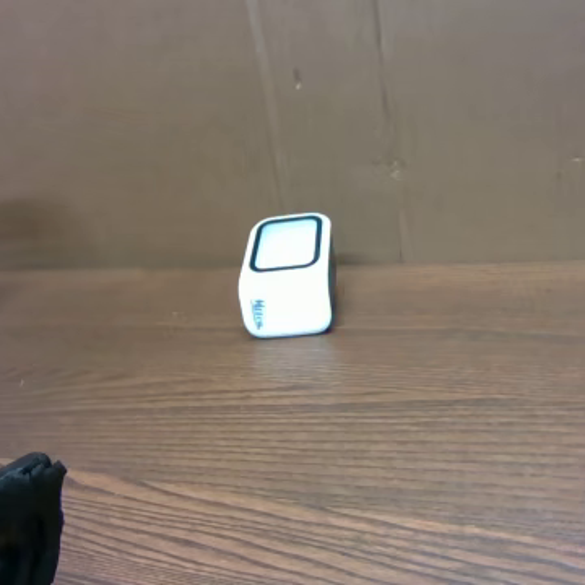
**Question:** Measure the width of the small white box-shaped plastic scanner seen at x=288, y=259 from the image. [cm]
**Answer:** 9.2 cm

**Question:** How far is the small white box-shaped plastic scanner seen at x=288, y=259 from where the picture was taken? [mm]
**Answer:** 529 mm

